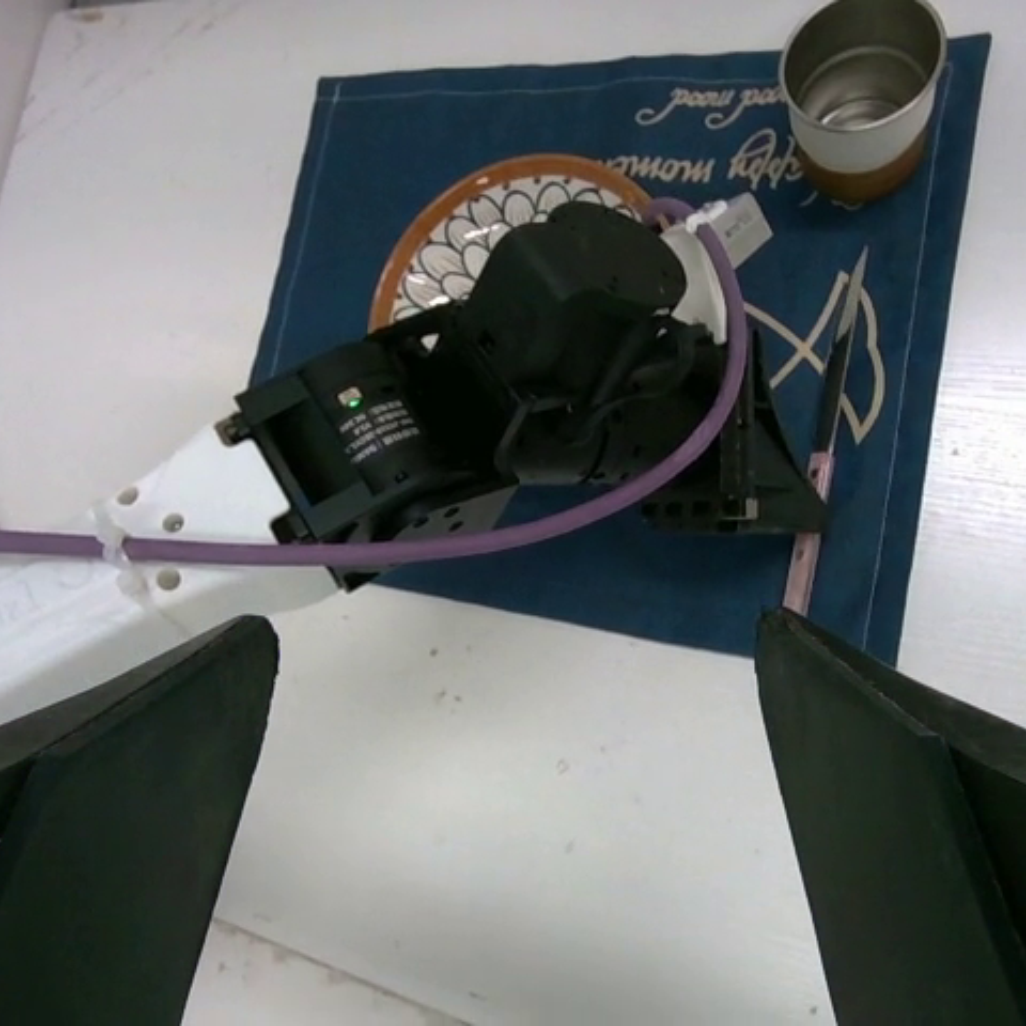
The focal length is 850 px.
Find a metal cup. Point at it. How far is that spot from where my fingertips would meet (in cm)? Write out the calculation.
Where the fingertips would meet: at (512, 628), depth ≈ 14.9 cm
Metal cup: at (864, 63), depth ≈ 45.5 cm
Forward = object depth − fingertip depth = 45.5 − 14.9 = 30.6 cm
Right of the fingertips ≈ 18.1 cm
Down from the fingertips ≈ -26.7 cm
Total distance = √(forward² + right² + down²) = √(30.6² + 18.1² + (-26.7)²) = 44.5 cm
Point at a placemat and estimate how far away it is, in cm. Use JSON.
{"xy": [693, 127], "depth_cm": 52.5}
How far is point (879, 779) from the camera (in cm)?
9.4
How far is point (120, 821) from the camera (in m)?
0.095
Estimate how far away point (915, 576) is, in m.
0.442
